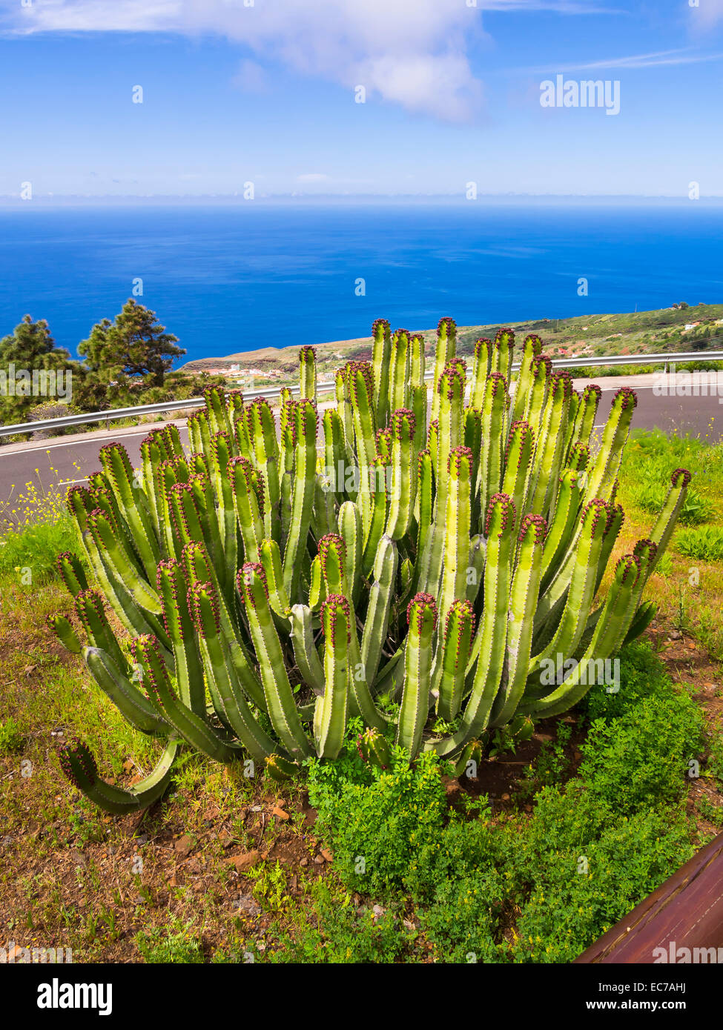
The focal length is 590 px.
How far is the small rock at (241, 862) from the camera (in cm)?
371.7
